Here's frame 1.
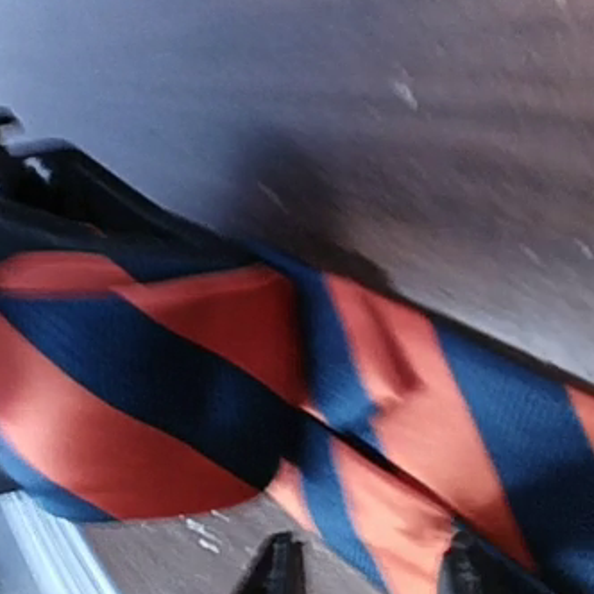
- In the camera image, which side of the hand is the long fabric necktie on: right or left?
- left
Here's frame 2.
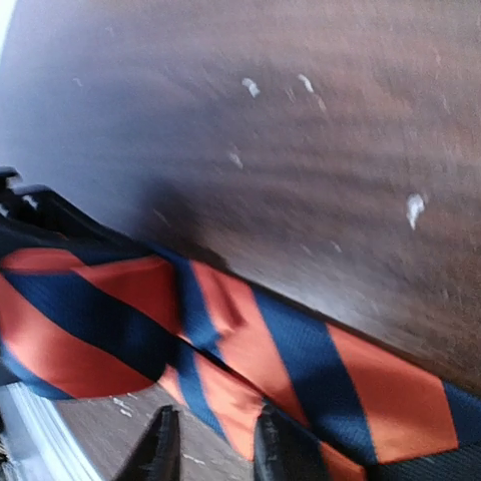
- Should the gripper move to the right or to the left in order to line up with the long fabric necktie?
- left
